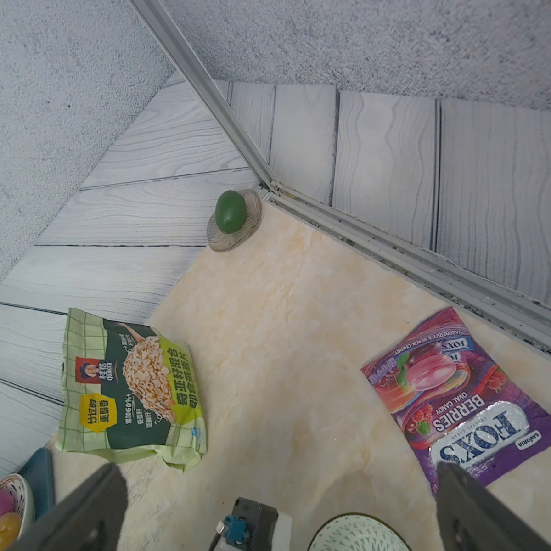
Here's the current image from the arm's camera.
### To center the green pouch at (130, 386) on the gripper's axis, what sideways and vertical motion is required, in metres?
left by 0.211 metres; down by 0.205 metres

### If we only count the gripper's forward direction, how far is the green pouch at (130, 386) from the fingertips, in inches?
about 10.0 inches

